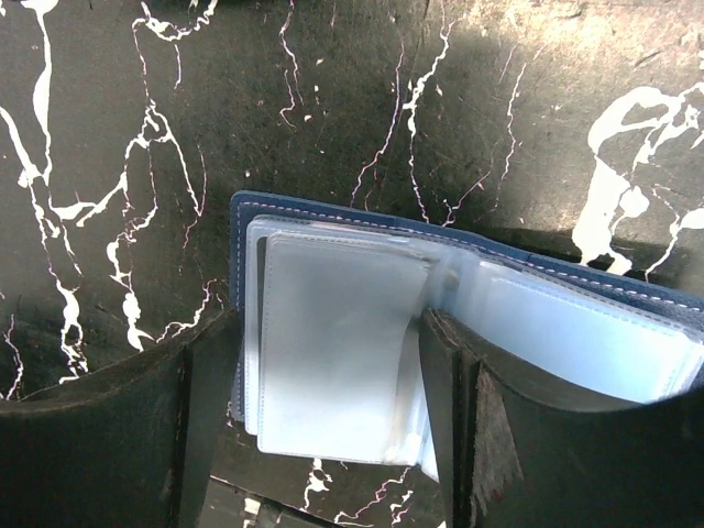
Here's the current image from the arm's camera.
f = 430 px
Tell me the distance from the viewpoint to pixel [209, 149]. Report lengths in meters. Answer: 0.149 meters
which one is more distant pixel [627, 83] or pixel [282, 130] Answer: pixel [282, 130]
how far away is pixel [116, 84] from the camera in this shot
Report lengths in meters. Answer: 0.147 meters
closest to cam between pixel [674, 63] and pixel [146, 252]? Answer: pixel [674, 63]
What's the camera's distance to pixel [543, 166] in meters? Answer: 0.126 meters
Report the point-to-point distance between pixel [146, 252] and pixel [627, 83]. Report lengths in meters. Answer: 0.172 meters
